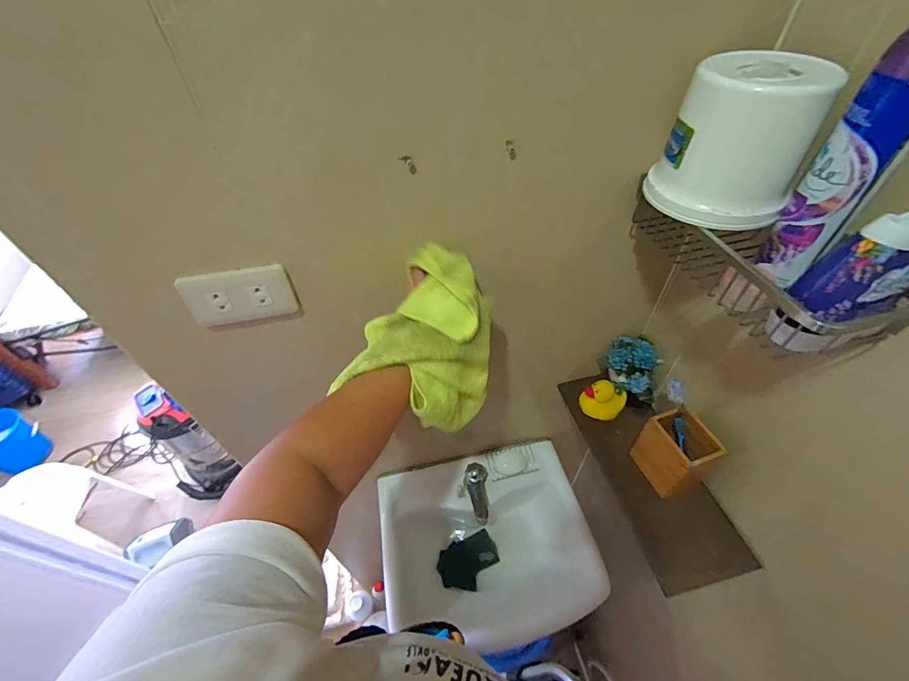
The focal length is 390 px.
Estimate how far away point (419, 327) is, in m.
0.41
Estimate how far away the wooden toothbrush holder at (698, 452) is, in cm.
61.3
